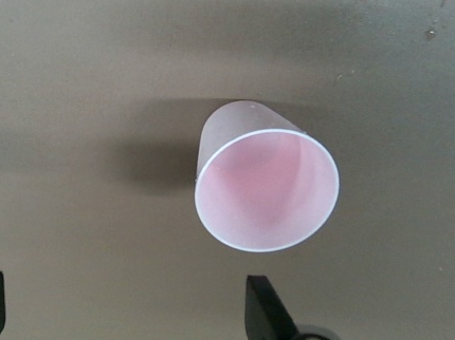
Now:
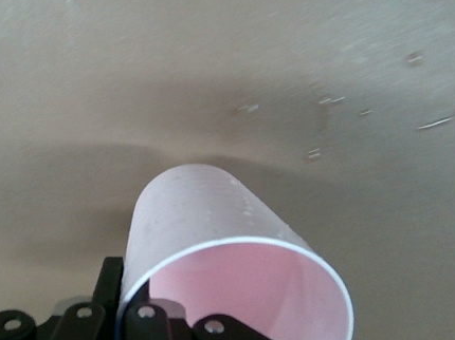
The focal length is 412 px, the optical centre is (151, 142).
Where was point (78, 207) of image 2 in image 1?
[217, 96]
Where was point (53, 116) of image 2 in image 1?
[197, 15]
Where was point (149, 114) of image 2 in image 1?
[282, 7]
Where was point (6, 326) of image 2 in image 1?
on the gripper
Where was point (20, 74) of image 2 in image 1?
out of view
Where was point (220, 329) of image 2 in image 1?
on the gripper
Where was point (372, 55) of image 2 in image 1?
out of view
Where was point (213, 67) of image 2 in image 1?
out of view
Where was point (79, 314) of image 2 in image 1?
on the gripper
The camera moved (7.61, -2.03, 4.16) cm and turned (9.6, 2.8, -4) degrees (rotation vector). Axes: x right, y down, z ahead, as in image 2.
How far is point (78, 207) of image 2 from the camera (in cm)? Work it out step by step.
In image 1: (217, 96)
Lens distortion: small
Without the rotation = (217, 96) rotated by (-9.6, -2.8, 4) degrees = (197, 169)
Disparity in x = 197 - 78 = 119 px
Pixels from centre = 197 - 151 = 46 px
Depth = (focal length · move right - pixels from centre · move ahead) / disparity = (412 · 7.61 - 46 · 4.16) / 119 = (3135.32 - 191.36) / 119 = 2943.96 / 119 = 24.7 cm
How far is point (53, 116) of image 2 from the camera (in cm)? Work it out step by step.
In image 1: (197, 15)
Lens distortion: small
Without the rotation = (197, 15) rotated by (-9.6, -2.8, 4) degrees = (181, 91)
Disparity in x = 181 - 53 = 128 px
Pixels from centre = 181 - 151 = 30 px
Depth = (focal length · move right - pixels from centre · move ahead) / disparity = (412 · 7.61 - 30 · 4.16) / 128 = (3135.32 - 124.8) / 128 = 3010.52 / 128 = 23.5 cm
